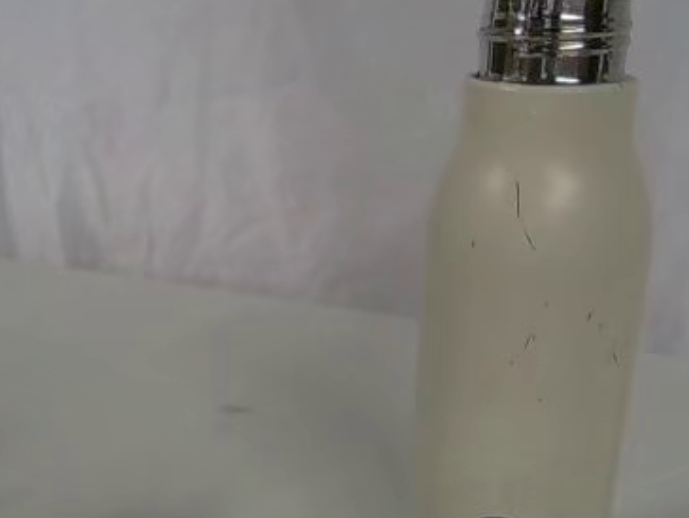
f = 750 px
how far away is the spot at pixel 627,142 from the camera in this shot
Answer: Its depth is about 20.2 cm.
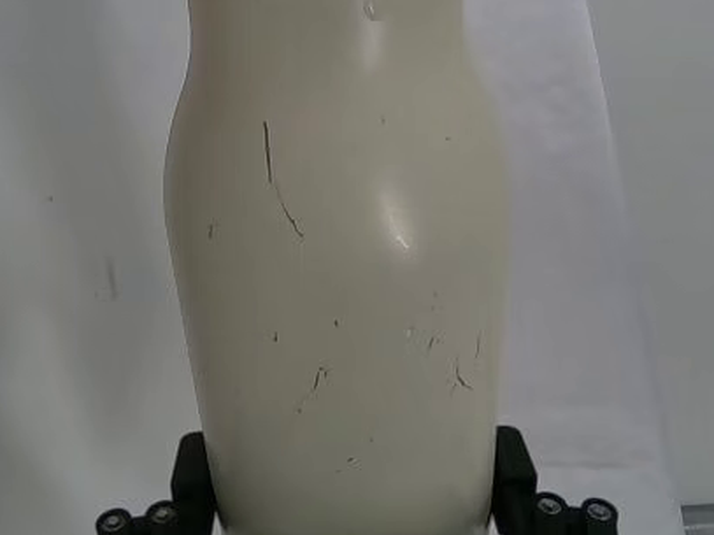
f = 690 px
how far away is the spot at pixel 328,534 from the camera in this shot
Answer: Its depth is about 14.9 cm.
